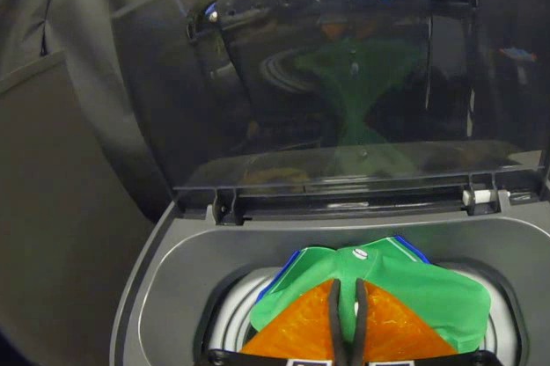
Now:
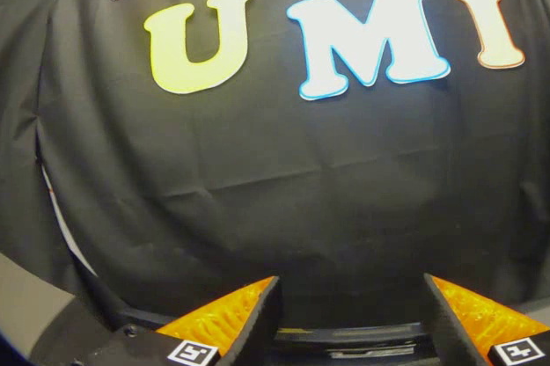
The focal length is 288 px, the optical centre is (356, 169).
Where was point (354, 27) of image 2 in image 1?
out of view
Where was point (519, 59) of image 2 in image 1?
out of view
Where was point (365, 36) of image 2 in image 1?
out of view
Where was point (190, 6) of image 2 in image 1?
out of view
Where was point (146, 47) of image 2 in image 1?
out of view
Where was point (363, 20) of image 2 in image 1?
out of view
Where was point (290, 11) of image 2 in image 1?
out of view
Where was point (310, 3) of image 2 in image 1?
out of view
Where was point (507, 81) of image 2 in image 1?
out of view
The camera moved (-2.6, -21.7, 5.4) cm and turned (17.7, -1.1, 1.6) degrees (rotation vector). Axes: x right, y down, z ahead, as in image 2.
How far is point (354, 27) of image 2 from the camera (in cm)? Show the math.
Same point in image 1: out of view, so can't triangulate
Depth ≈ 61.6 cm
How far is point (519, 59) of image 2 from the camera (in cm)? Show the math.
Same point in image 1: out of view, so can't triangulate
Depth ≈ 64.9 cm
